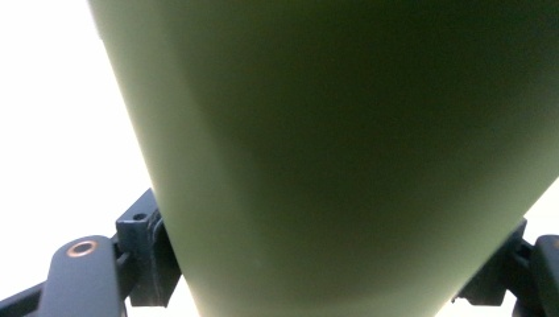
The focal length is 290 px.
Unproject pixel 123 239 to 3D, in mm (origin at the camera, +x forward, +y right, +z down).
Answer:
(69, -38, 20)

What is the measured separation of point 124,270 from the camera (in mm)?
67

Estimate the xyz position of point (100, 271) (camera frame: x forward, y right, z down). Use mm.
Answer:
(60, -38, 24)

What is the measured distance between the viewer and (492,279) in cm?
7.4

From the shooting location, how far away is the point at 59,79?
13.11 inches

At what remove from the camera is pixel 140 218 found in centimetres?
7.2

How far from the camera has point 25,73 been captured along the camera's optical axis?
13.46 inches

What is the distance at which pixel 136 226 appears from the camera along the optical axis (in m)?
0.068

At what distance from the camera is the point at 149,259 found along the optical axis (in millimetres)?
71

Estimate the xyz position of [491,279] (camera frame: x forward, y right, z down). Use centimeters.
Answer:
(7.4, 5.5, 3.1)

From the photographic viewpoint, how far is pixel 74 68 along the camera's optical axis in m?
0.362

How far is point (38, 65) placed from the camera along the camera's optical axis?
0.362m
